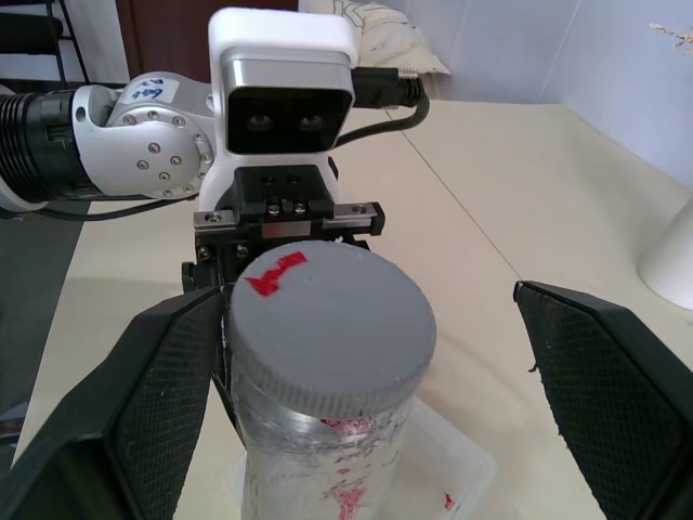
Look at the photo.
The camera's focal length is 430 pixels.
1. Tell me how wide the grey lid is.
about 45 mm
